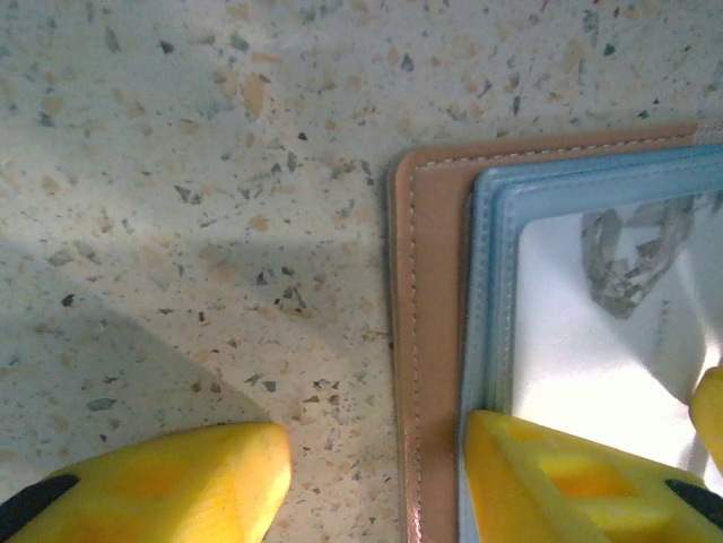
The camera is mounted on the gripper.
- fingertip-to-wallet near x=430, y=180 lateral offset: right by 0.010 m
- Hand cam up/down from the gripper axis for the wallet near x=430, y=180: up
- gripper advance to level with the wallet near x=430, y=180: 0.006 m
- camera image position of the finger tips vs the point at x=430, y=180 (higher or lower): lower
